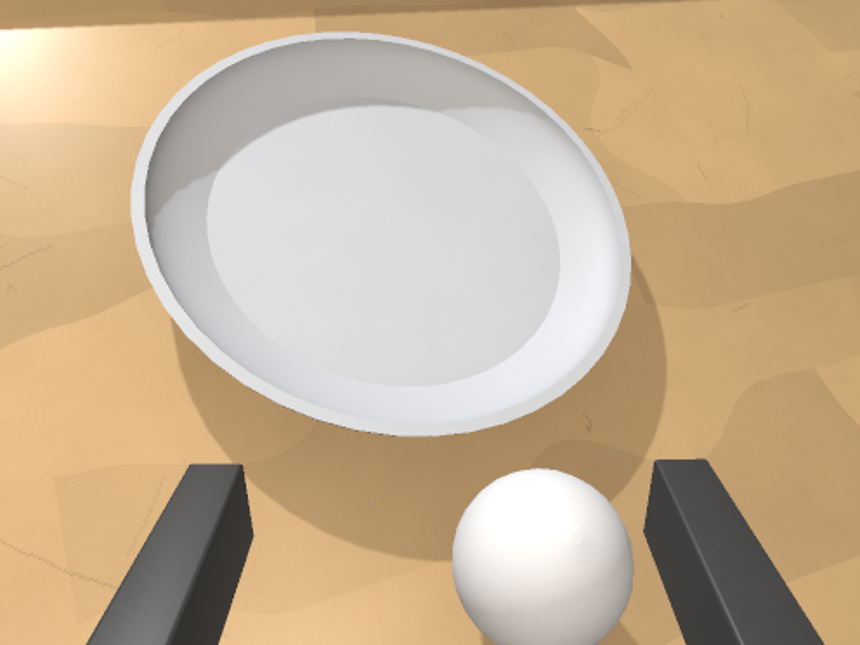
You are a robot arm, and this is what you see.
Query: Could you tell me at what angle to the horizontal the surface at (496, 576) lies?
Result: 53°
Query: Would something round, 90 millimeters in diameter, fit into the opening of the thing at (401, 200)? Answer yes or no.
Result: yes
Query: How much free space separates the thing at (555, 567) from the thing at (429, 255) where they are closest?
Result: 15 millimeters
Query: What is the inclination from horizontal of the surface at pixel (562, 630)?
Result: 53°
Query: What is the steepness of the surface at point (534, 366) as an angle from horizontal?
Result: 30°
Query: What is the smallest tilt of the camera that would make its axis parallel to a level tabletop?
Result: 57°
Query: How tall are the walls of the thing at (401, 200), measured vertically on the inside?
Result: 13 millimeters
